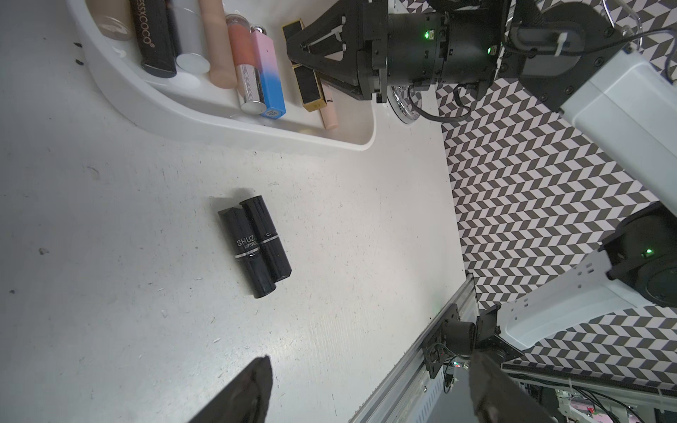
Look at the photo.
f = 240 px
Question: Estimate depth: the spot at pixel (167, 164). Answer in centimetres. Return JSON.
Answer: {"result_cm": 18.5}

Question: Which object lies further away from the lens, the spot at pixel (404, 298) or the spot at pixel (195, 369)? Return JSON.
Answer: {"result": "spot at pixel (404, 298)"}

Question: How far away does the spot at pixel (544, 331) sit from the point where this was shot, in centimetres? Return JSON.
Answer: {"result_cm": 35.7}

Question: Guess how far the spot at pixel (159, 155) is from the lens. Answer in centimetres. Return JSON.
Answer: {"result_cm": 18.2}

Question: camera to the spot at pixel (575, 346) distance pls
Answer in centimetres. Return JSON.
Answer: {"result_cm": 64.8}

Question: Compute the depth of the spot at pixel (241, 119) in camera coordinates. Answer in centimetres. Return JSON.
Answer: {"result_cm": 23.7}

